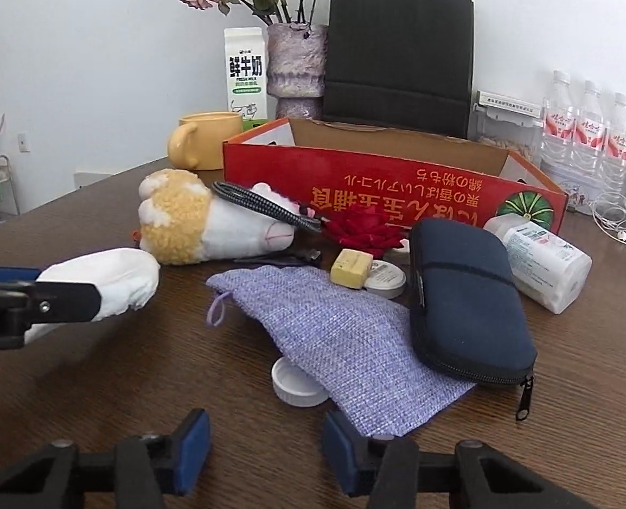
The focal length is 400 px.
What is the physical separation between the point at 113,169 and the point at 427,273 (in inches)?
47.02

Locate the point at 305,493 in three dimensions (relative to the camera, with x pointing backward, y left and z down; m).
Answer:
(-0.135, 0.001, 0.091)

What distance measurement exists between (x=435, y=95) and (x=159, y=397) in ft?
2.04

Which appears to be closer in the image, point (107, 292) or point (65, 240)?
point (107, 292)

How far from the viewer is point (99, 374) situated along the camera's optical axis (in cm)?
18.6

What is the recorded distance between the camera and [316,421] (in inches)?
6.68

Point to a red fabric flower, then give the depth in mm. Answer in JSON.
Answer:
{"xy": [365, 227], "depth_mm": 304}

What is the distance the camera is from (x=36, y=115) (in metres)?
1.23

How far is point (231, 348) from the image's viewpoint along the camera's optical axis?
21.2cm

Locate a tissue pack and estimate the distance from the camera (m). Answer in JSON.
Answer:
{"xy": [538, 262], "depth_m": 0.265}

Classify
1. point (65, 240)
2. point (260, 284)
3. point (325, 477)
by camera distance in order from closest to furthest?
point (325, 477), point (260, 284), point (65, 240)

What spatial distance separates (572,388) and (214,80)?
0.95 metres

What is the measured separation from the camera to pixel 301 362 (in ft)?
0.59

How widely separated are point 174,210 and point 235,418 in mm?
157

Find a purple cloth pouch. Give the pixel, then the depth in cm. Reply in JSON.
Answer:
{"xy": [337, 332], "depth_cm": 19.1}

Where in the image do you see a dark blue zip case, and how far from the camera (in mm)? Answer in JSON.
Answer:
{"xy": [462, 300], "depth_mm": 210}

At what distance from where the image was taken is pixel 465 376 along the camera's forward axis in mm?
182

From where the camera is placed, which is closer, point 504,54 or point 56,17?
point 504,54

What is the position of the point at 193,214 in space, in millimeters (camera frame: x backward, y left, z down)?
(-272, 82, -29)

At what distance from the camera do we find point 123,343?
209 millimetres

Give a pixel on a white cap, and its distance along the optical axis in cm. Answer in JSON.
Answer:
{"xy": [297, 375], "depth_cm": 18.2}

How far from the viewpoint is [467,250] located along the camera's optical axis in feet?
0.83
